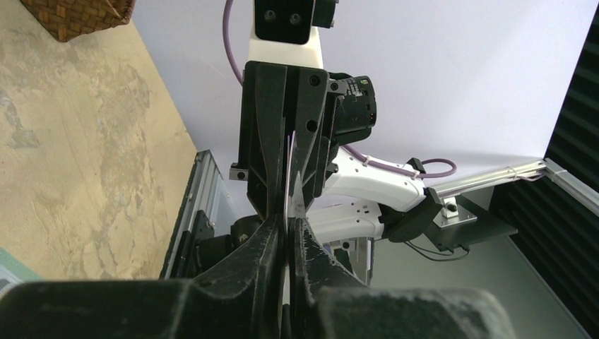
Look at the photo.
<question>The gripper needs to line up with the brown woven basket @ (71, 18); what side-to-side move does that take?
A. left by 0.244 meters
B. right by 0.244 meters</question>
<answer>A</answer>
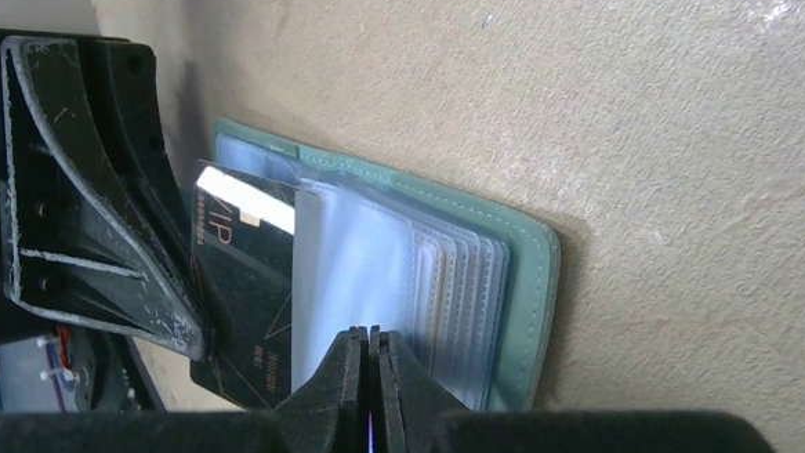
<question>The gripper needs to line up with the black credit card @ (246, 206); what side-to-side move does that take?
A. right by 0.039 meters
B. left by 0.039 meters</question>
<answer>B</answer>
